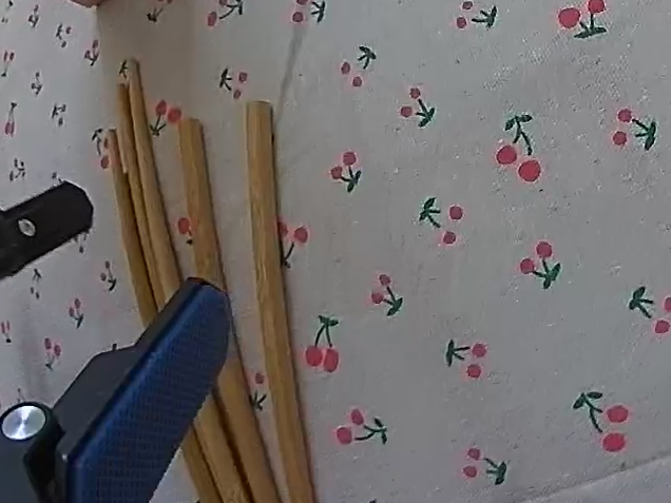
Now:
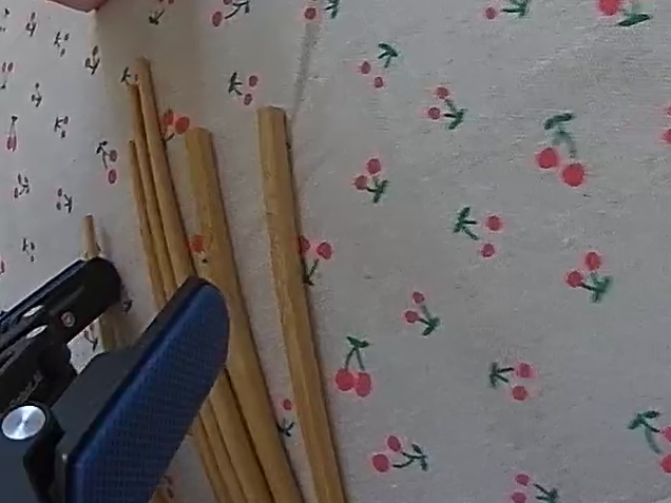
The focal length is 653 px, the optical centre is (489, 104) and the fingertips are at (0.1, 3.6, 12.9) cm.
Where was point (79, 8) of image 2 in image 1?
[82, 3]
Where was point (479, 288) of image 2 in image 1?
[440, 273]
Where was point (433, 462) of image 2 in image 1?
[391, 435]
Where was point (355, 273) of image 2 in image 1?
[327, 256]
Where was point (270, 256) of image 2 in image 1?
[251, 239]
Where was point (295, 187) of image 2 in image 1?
[277, 176]
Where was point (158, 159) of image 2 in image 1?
[145, 151]
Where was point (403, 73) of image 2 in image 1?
[380, 74]
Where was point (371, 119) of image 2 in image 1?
[349, 115]
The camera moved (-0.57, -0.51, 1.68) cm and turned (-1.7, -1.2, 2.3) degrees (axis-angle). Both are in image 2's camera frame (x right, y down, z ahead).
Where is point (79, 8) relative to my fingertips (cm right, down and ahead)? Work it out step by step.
Same point in image 1: (82, 3)
Lens distortion: too large to triangulate
Depth ≈ 23.5 cm
Right of the camera ≈ -17.4 cm
Down from the camera ≈ -4.0 cm
Offset = (right, down, depth) − fingertips = (-17.4, -4.0, 23.5) − (0.1, 3.6, 12.9) = (-17.5, -7.6, 10.6) cm
Between the fingers? no
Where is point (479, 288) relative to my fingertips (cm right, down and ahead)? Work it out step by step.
Same point in image 1: (440, 273)
Lens distortion: small
Without the rotation = (440, 273) rotated by (1.7, 1.2, -2.3) degrees = (460, 254)
Disparity in y = 254 − 288 = -34 px
Pixels from centre = 254 − 104 = 150 px
Depth = (focal length × move down − pixels from centre × move ahead) ÷ disparity = (653 × (-0.51) − 150 × 1.68) ÷ (-34) = (-333.03 − 252) ÷ (-34) = -585.03 ÷ (-34) = 17.2 cm
Right of the camera ≈ -0.3 cm
Down from the camera ≈ 5.0 cm
Offset = (right, down, depth) − fingertips = (-0.3, 5.0, 17.2) − (0.1, 3.6, 12.9) = (-0.4, 1.4, 4.3) cm
Between the fingers? no
